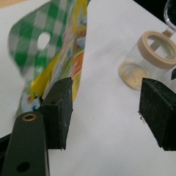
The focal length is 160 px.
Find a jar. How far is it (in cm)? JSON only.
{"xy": [150, 59], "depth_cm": 26.7}
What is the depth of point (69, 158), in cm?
22.5
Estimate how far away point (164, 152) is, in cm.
28.0
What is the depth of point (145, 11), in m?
0.529
